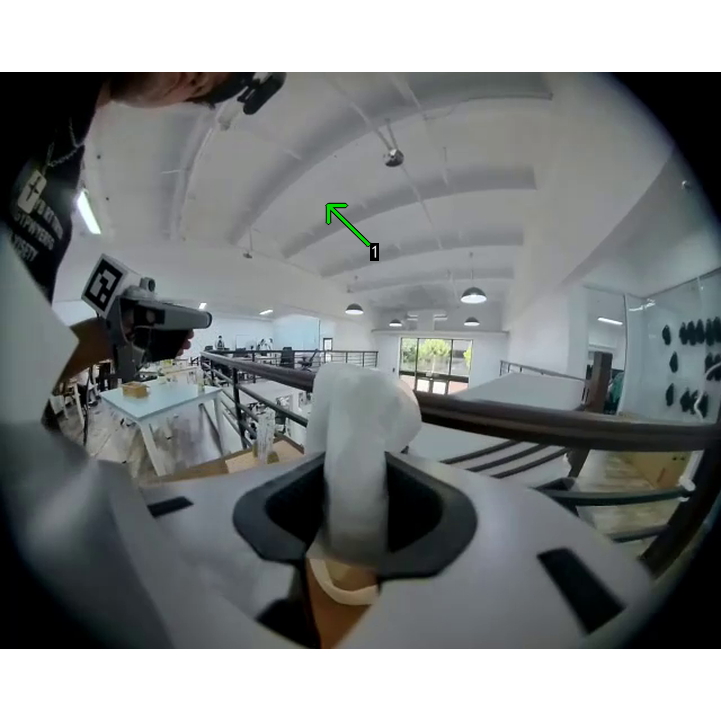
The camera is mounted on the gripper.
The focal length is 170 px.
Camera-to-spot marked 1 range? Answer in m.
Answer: 2.31 meters
